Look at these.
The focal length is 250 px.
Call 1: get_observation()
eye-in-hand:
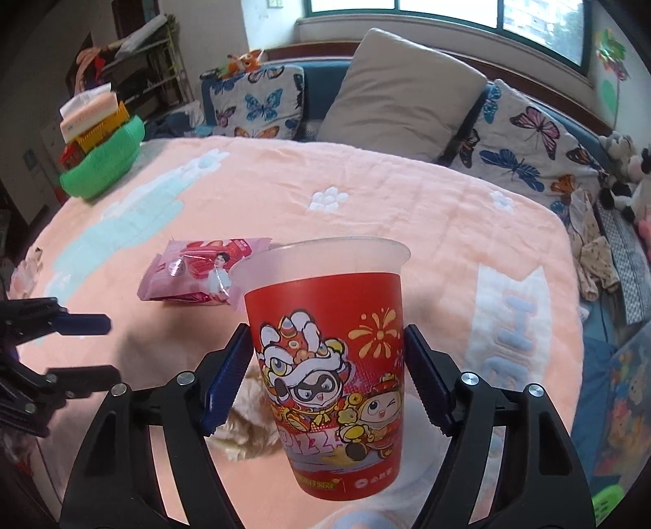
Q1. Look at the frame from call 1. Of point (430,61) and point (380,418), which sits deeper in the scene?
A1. point (430,61)

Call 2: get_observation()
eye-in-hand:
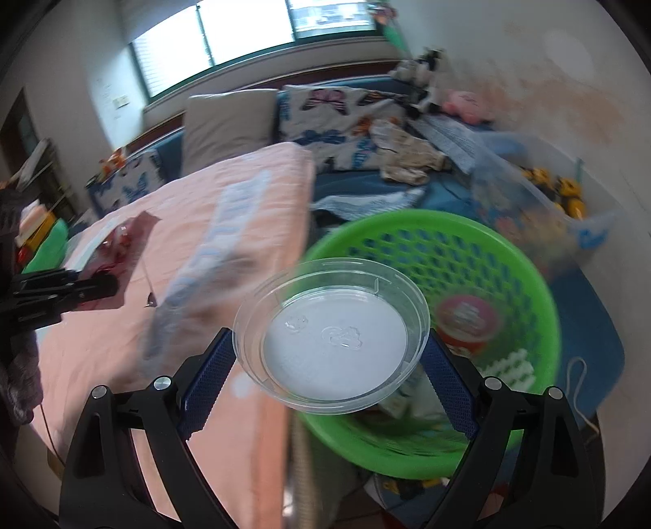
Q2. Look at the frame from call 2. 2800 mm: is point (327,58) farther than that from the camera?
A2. no

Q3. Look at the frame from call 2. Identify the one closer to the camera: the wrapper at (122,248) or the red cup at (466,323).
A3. wrapper

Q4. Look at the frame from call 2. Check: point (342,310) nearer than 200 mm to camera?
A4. yes

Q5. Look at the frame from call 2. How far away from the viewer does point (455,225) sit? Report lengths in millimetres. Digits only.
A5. 266

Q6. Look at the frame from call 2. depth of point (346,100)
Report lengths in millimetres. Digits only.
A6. 974

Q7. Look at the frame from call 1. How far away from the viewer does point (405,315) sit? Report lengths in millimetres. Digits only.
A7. 189

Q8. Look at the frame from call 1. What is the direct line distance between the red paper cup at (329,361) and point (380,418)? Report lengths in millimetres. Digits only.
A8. 34

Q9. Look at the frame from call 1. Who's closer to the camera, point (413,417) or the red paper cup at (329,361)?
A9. red paper cup at (329,361)

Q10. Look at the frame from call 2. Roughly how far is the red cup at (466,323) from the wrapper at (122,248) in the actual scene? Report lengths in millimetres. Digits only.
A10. 364

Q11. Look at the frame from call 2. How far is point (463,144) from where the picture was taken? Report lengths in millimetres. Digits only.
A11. 731

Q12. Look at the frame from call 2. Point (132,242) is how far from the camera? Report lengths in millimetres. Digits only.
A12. 170

